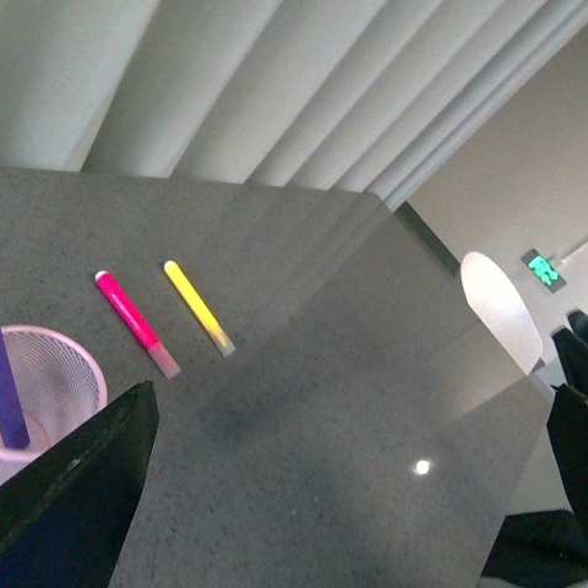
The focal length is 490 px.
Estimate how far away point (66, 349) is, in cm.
31.2
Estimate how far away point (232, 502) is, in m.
0.422
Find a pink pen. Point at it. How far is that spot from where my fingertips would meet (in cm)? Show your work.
Where the fingertips would meet: at (347, 404), depth ≈ 10.2 cm
Pink pen: at (104, 281), depth ≈ 48.3 cm
Ahead = object depth - fingertip depth = 48.3 - 10.2 = 38.1 cm
Right of the fingertips ≈ -20.7 cm
Down from the fingertips ≈ -4.1 cm
Distance = √(ahead² + right² + down²) = √(38.1² + (-20.7)² + (-4.1)²) = 43.6 cm
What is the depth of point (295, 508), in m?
0.463
